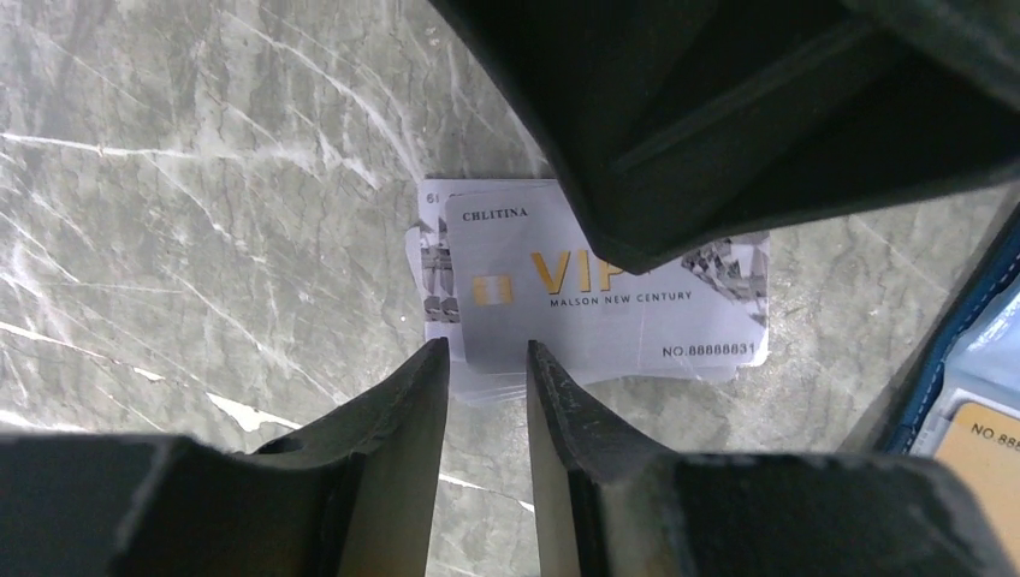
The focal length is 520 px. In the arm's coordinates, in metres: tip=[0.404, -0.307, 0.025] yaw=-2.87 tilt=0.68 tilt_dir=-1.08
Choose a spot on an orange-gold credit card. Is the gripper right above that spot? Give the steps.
Orange-gold credit card: pixel (979, 450)
Spot straight below the gripper: (494, 341)
Offset right in the picture ≈ 0.131 m
Offset up in the picture ≈ -0.019 m
Picture right, in the arm's axes = (cos(yaw), sin(yaw)) = (cos(-2.87), sin(-2.87)) = (-0.963, -0.268)
Picture up, in the arm's axes = (-sin(yaw), cos(yaw)) = (0.268, -0.963)
Move = offset right * picture right + offset up * picture up = 0.131 * (-0.963, -0.268) + (-0.019) * (0.268, -0.963) = (-0.131, -0.017) m
New position = tip + move = (0.404, -0.307) + (-0.131, -0.017) = (0.273, -0.324) m
Distance to move = sqrt((-0.131)^2 + (-0.017)^2) = 0.132 m
Lined up (within 0.02 m)? 0.132 >= 0.02, so no
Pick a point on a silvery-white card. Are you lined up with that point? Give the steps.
Silvery-white card: pixel (677, 317)
Spot straight below the gripper: (494, 341)
Offset right in the picture ≈ 0.053 m
Offset up in the picture ≈ 0.011 m
Picture right, in the arm's axes = (cos(yaw), sin(yaw)) = (cos(-2.87), sin(-2.87)) = (-0.963, -0.268)
Picture up, in the arm's axes = (-sin(yaw), cos(yaw)) = (0.268, -0.963)
Move = offset right * picture right + offset up * picture up = 0.053 * (-0.963, -0.268) + 0.011 * (0.268, -0.963) = (-0.048, -0.025) m
New position = tip + move = (0.404, -0.307) + (-0.048, -0.025) = (0.356, -0.332) m
Distance to move = sqrt((-0.048)^2 + (-0.025)^2) = 0.054 m
Lined up (within 0.02 m)? 0.054 >= 0.02, so no
